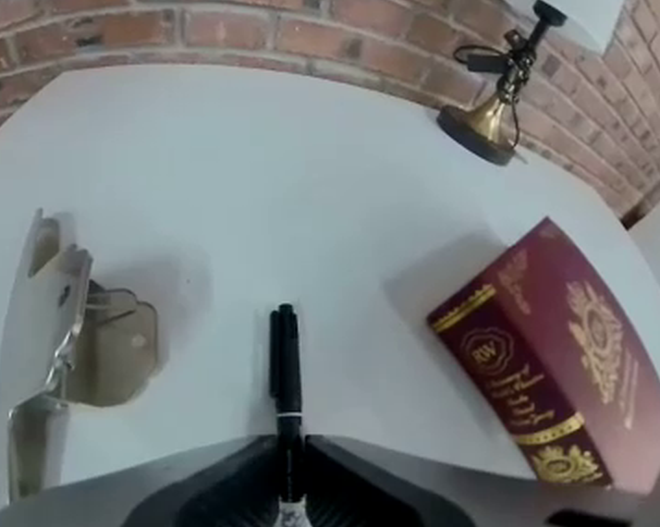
1. What is the Euclidean distance between point x=398, y=235 and the black pen at x=285, y=346? Tell me briefly.
Best guess: 12.0 cm.
2. What is the Euclidean distance between point x=287, y=457 and point x=84, y=224? Tell me briefly.
Best guess: 17.1 cm.
3. What is the Euclidean distance between point x=250, y=243 and point x=300, y=87? Tell me briefly.
Best guess: 28.4 cm.
4. What is the Euclidean distance between point x=424, y=65 and point x=427, y=330? Tell me briefly.
Best guess: 44.2 cm.
5. what depth is point x=287, y=457 at
Tell me briefly.
The camera is 9.5 cm from point x=287, y=457.
6. How far off is the black pen at x=285, y=346 from whoever took this picture? Tell me briefly.
Estimated at 12.2 cm.
7. If I'm looking through this camera, how far away is point x=84, y=224? Tell me briefly.
12.8 cm.
